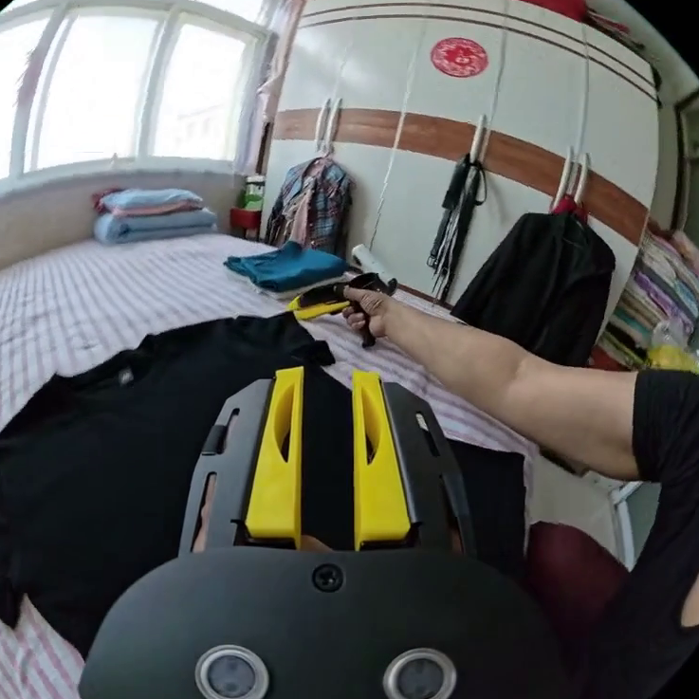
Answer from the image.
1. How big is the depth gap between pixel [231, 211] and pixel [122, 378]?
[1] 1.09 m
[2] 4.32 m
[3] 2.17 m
3
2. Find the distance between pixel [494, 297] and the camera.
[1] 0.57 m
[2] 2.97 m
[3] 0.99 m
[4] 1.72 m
4
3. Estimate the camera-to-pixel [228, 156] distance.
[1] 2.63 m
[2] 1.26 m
1
